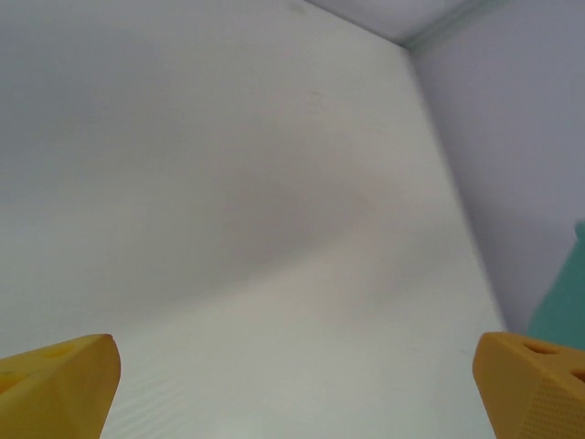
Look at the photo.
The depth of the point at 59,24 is 0.221 metres.
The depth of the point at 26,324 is 0.170 metres.
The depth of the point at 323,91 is 0.428 metres.
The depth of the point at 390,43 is 0.640 metres.
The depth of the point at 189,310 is 0.232 metres.
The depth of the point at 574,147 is 0.607 metres.
